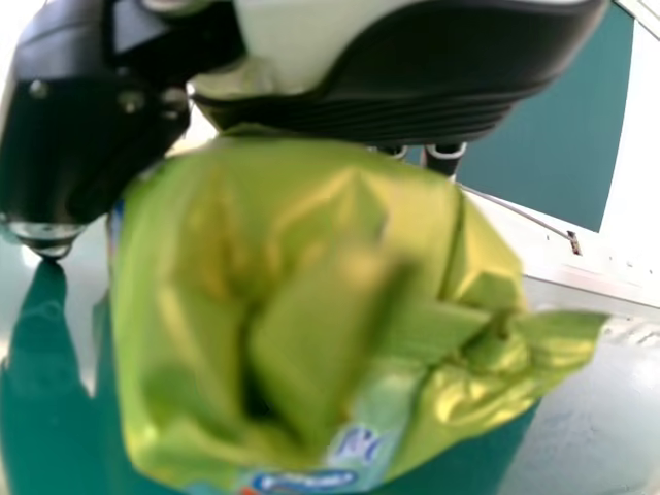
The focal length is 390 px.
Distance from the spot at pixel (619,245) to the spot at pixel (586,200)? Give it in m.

About 0.105 m

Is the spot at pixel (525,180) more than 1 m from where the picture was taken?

No

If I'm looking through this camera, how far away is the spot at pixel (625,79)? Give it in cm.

About 58.9 cm

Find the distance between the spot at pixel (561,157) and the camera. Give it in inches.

About 23.2 in

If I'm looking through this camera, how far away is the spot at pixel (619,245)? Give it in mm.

About 610 mm

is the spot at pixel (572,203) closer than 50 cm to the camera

No

